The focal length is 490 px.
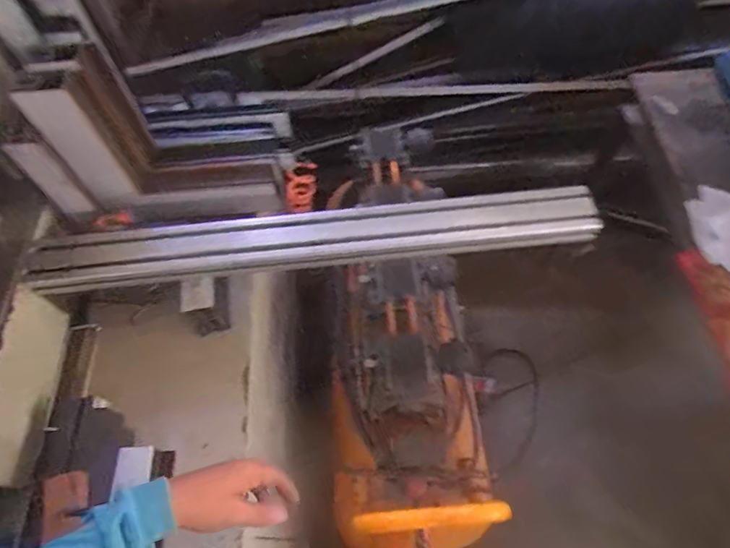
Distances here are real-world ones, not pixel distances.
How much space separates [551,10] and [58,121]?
1.192 m

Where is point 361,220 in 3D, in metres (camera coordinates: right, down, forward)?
(-0.005, -0.082, 0.756)

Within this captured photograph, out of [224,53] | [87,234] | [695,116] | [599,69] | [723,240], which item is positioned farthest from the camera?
[599,69]

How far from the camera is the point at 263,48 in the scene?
1.290 meters

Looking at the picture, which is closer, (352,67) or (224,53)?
(224,53)

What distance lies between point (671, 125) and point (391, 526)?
960 millimetres

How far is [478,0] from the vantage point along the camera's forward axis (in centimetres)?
124.3

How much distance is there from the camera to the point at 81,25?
0.739m

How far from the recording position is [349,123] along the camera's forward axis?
1495mm

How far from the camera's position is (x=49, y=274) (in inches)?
28.31

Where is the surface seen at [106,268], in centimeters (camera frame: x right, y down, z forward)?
(-37.9, -0.8, 72.1)

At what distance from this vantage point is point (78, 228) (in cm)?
78.3

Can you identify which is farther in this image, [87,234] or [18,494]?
[87,234]

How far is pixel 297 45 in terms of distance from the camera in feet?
4.334

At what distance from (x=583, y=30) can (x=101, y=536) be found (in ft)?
4.924

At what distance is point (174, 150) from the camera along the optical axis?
0.858 meters

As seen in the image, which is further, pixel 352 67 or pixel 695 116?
pixel 352 67

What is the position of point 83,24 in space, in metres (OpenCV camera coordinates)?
(-0.424, -0.375, 0.741)

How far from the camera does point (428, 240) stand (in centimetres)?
75.0

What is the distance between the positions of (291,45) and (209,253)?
2.711 ft

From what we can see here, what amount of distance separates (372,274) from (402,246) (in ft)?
0.732

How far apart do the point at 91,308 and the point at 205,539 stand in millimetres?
410

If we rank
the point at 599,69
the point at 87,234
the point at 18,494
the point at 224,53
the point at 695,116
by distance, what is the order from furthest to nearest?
the point at 599,69 → the point at 224,53 → the point at 695,116 → the point at 87,234 → the point at 18,494
